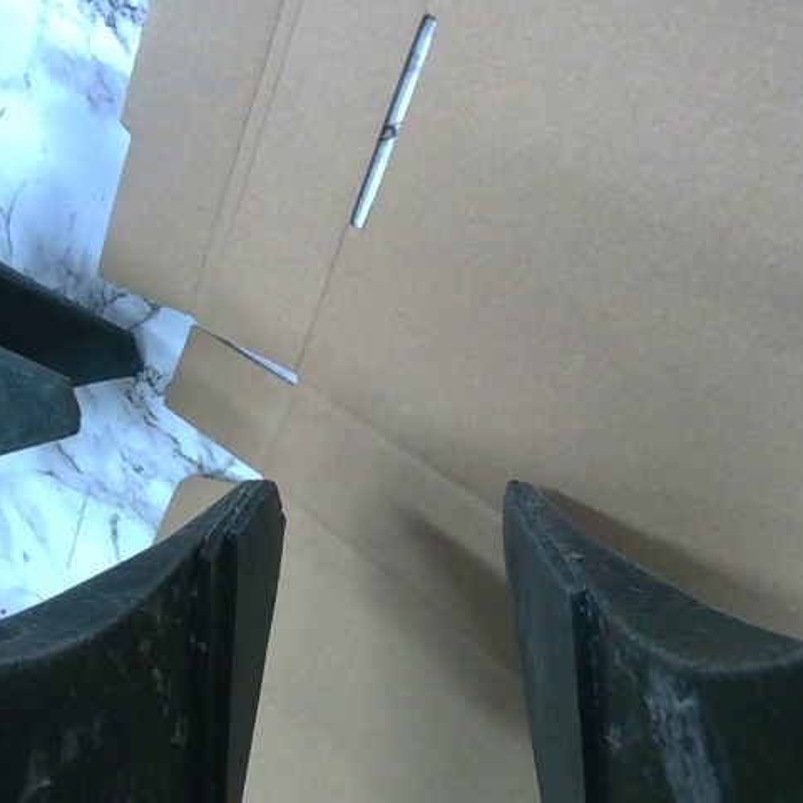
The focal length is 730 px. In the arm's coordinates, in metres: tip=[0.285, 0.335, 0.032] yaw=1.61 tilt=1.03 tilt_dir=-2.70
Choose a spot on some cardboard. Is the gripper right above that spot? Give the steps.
Cardboard: at (720, 293)
Going straight down, the gripper lands at: (437, 491)
Offset right in the image ≈ 0.062 m
Offset up in the image ≈ 0.038 m
Image right, in the arm's axes = (cos(yaw), sin(yaw)) = (cos(1.61), sin(1.61)) = (-0.039, 0.999)
Image up, in the arm's axes = (-sin(yaw), cos(yaw)) = (-0.999, -0.039)
Move = offset right * image right + offset up * image up = 0.062 * (-0.039, 0.999) + 0.038 * (-0.999, -0.039) = (-0.040, 0.060) m
Goal = tip + move = (0.285, 0.335) + (-0.040, 0.060) = (0.245, 0.395) m
Length of the move = sqrt((-0.040)^2 + 0.060^2) = 0.072 m
Lined up (within 0.02 m)? 0.072 >= 0.02, so no
